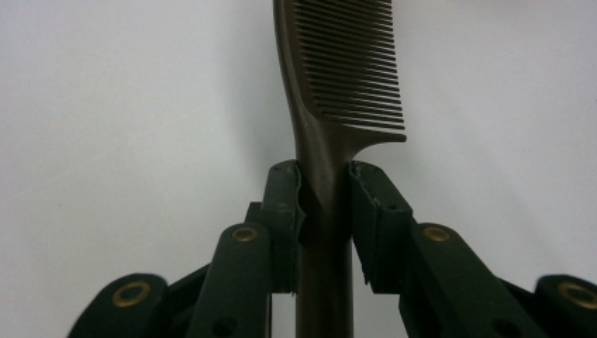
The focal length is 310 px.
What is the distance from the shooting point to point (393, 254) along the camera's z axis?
7.4 cm

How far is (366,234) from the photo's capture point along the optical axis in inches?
3.11

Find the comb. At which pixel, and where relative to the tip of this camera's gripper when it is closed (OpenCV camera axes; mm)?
(345, 69), offset (7, -38, -14)

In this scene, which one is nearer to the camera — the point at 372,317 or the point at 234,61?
the point at 372,317

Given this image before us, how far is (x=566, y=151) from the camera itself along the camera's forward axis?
0.159 m

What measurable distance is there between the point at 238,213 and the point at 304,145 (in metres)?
0.069

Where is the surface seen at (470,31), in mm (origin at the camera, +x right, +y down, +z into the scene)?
(97, -76, 170)

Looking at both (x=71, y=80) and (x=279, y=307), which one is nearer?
(x=279, y=307)

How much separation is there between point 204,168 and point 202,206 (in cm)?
1.9

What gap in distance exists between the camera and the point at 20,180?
0.146m

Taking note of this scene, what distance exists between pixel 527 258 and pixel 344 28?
0.141 metres

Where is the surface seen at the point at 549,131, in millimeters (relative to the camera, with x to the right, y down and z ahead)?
(133, -20, 161)

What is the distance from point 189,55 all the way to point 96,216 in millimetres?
92

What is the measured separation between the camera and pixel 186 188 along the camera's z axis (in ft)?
0.487

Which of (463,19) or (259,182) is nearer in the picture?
(259,182)

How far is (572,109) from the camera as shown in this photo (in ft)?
0.536

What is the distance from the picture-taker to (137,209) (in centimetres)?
14.6

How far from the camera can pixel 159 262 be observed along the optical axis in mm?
142
